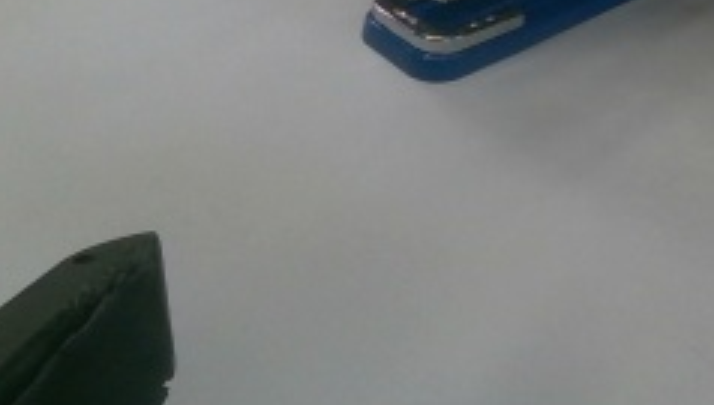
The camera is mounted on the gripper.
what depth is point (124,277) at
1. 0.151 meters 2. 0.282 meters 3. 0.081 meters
3.
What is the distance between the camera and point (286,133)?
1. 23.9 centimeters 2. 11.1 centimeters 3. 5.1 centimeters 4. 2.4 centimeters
1.
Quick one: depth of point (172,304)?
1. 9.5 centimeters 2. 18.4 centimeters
2.
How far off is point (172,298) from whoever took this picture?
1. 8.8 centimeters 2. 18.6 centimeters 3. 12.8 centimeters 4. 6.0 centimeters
2.
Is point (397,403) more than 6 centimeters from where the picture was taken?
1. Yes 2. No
1.
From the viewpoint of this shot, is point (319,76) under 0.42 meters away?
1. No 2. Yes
2.
